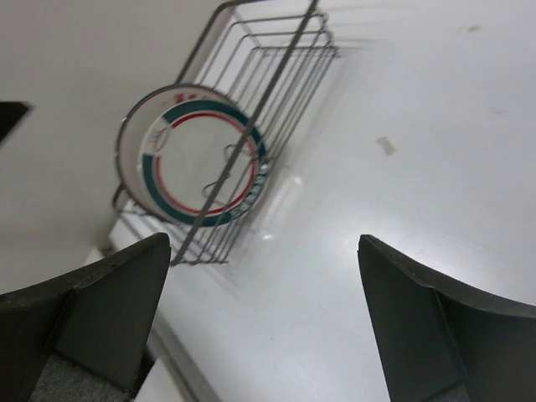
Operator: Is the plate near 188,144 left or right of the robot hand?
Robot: Left for the plate near 188,144.
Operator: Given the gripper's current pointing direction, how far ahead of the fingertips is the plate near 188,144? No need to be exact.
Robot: About 0.26 m along the axis.
